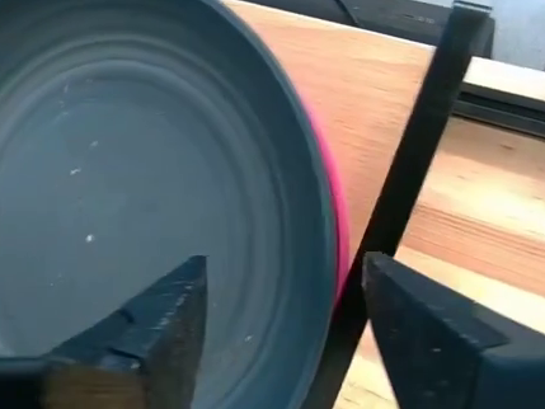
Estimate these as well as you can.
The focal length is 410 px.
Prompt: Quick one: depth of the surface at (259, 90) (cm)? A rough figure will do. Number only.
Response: 13

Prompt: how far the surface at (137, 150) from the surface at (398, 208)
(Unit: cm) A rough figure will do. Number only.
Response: 10

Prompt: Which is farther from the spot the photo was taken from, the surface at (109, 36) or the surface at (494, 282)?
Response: surface at (494, 282)

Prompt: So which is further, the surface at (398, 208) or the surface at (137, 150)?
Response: surface at (137, 150)

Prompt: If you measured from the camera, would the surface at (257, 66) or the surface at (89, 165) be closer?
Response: surface at (257, 66)

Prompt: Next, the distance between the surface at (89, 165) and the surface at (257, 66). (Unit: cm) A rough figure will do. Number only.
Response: 8

